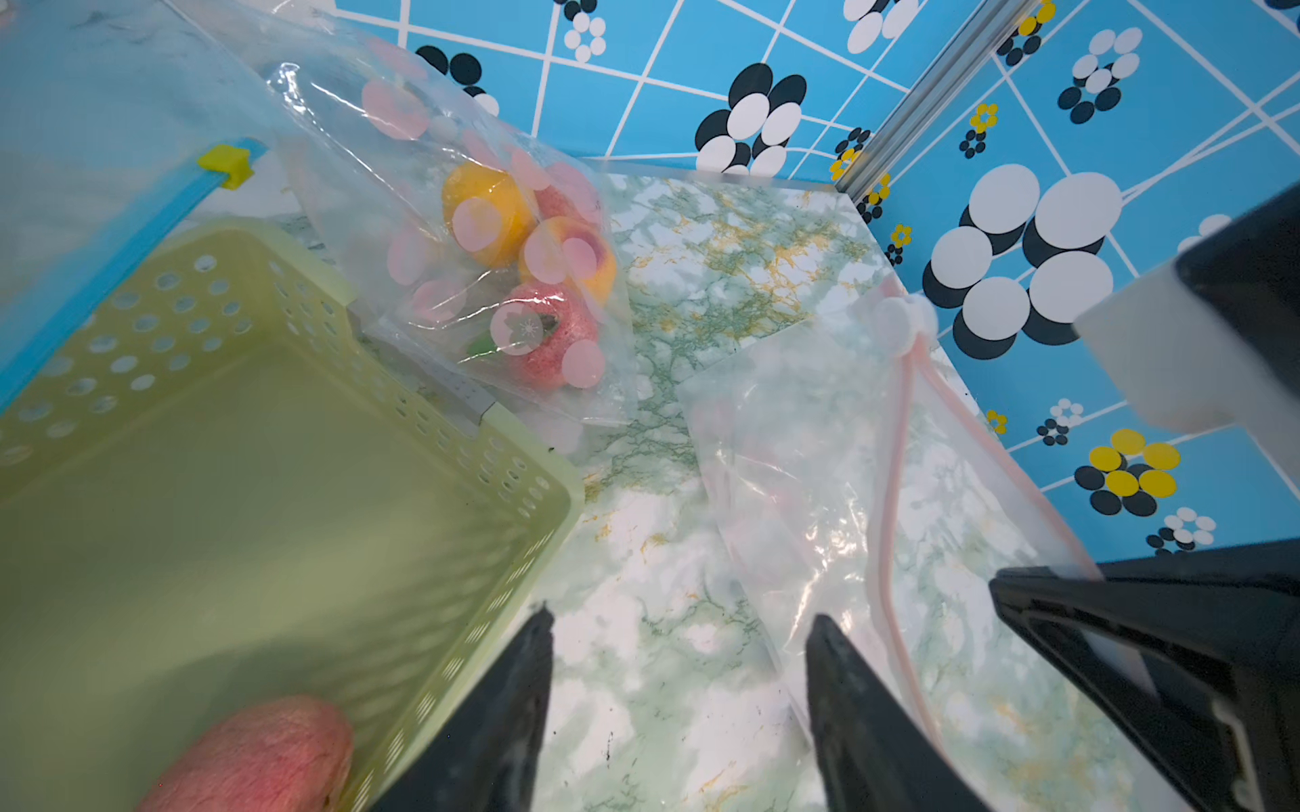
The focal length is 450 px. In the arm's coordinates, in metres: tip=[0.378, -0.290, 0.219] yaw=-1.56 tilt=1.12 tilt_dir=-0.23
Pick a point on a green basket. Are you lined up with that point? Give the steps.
Green basket: at (422, 415)
Spot straight below the gripper: (506, 683)
Offset right in the image ≈ -0.076 m
Offset up in the image ≈ 0.118 m
Image right, in the arm's axes = (cos(yaw), sin(yaw)) = (cos(-1.56), sin(-1.56)) = (0.011, -1.000)
Image up, in the arm's axes = (-sin(yaw), cos(yaw)) = (1.000, 0.011)
Move = offset right * image right + offset up * image up = -0.076 * (0.011, -1.000) + 0.118 * (1.000, 0.011) = (0.117, 0.077) m
New position = tip + move = (0.378, -0.290) + (0.117, 0.077) = (0.495, -0.213) m
Length of the move = sqrt(0.117^2 + 0.077^2) = 0.140 m
Lined up (within 0.02 m)? 0.140 >= 0.02, so no
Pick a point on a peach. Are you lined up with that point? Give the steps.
Peach: at (261, 752)
Spot straight below the gripper: (506, 683)
Offset right in the image ≈ -0.089 m
Offset up in the image ≈ -0.022 m
Image right, in the arm's axes = (cos(yaw), sin(yaw)) = (cos(-1.56), sin(-1.56)) = (0.011, -1.000)
Image up, in the arm's axes = (-sin(yaw), cos(yaw)) = (1.000, 0.011)
Move = offset right * image right + offset up * image up = -0.089 * (0.011, -1.000) + (-0.022) * (1.000, 0.011) = (-0.023, 0.089) m
New position = tip + move = (0.378, -0.290) + (-0.023, 0.089) = (0.355, -0.201) m
Length of the move = sqrt((-0.023)^2 + 0.089^2) = 0.092 m
Lined up (within 0.02 m)? 0.092 >= 0.02, so no
